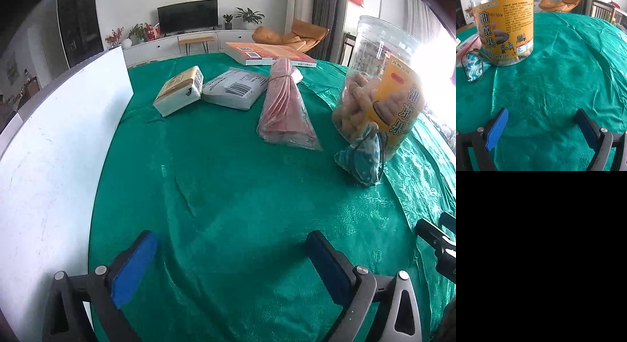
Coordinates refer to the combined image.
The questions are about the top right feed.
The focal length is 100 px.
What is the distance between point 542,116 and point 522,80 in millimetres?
68

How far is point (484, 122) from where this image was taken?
0.361 ft

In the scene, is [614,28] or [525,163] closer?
[525,163]

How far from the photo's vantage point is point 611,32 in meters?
0.32

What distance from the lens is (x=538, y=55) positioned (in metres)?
0.19

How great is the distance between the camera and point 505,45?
0.14m

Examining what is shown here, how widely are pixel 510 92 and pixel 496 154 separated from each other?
0.301 ft

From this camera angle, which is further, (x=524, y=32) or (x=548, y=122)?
(x=524, y=32)

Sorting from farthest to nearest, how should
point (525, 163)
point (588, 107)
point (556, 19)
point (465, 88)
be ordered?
point (556, 19), point (465, 88), point (588, 107), point (525, 163)

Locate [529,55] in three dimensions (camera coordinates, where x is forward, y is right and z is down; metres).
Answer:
(0.188, -0.024, -0.060)

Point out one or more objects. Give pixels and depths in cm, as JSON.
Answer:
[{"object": "jar", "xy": [504, 26], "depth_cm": 11.0}]

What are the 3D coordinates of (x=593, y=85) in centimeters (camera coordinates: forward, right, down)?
(14.5, 8.8, 0.0)

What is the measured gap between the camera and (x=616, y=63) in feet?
0.60

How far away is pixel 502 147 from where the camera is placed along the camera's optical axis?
92 millimetres

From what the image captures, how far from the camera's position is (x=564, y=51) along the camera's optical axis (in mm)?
197

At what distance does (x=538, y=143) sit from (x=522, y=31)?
0.16 metres

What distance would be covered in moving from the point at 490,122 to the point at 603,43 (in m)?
0.33

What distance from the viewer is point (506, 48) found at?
0.14m
